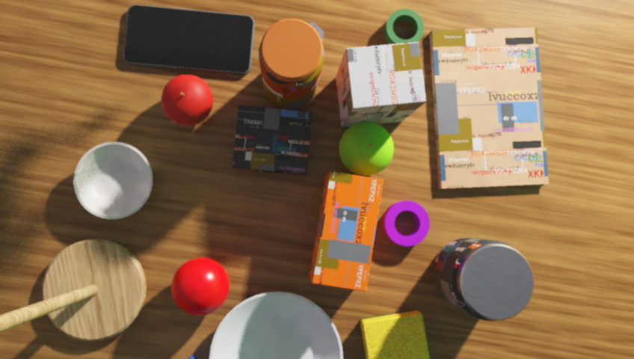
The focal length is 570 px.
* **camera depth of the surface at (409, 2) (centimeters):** 74
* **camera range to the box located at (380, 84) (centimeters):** 61
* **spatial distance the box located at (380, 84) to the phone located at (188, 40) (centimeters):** 26
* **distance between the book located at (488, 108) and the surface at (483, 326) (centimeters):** 28
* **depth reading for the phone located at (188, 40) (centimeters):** 72
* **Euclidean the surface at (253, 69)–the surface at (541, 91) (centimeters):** 37
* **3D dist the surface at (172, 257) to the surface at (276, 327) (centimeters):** 15
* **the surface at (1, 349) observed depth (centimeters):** 68
